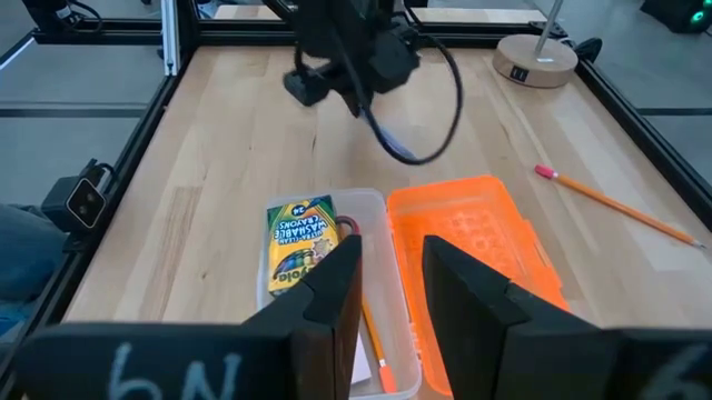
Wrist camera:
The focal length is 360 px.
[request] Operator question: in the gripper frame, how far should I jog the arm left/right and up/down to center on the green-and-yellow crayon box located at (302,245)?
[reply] It's 0.063 m left and 0.109 m down.
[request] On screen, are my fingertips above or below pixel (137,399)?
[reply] In the frame, the fingertips are above pixel (137,399).
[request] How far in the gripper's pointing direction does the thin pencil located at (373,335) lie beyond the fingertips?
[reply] Around 0.172 m to go.
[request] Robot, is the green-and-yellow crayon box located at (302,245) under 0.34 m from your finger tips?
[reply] yes
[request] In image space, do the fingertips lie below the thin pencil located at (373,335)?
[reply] No.
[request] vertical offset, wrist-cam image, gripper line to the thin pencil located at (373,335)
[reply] Moving 0.179 m down aligns it.
